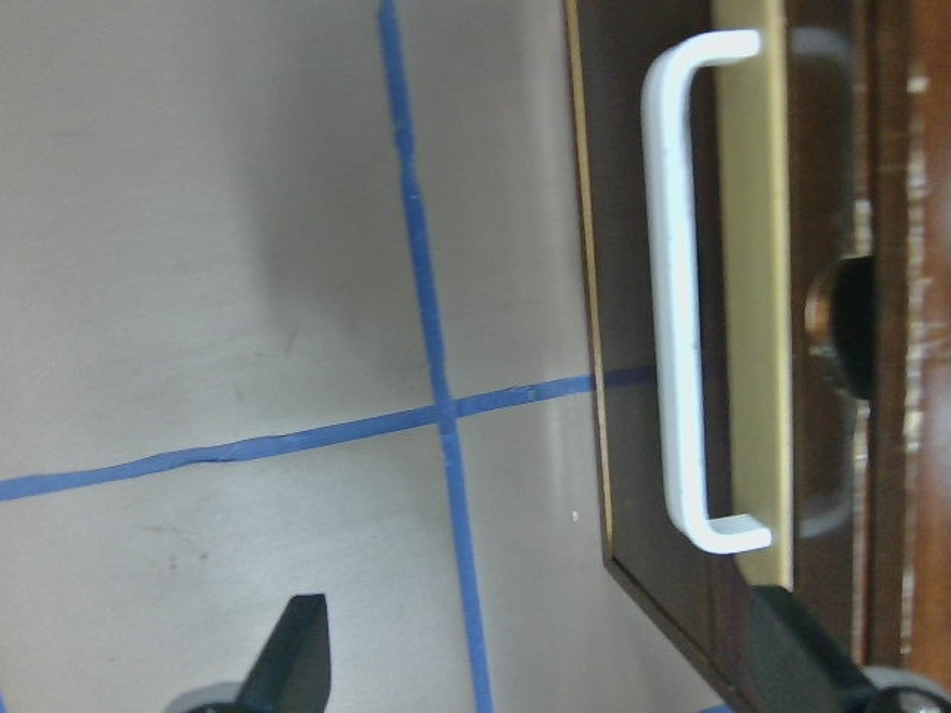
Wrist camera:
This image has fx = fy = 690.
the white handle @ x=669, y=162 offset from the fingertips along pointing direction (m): 0.058
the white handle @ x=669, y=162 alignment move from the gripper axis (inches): 1.7 right, 4.3 up
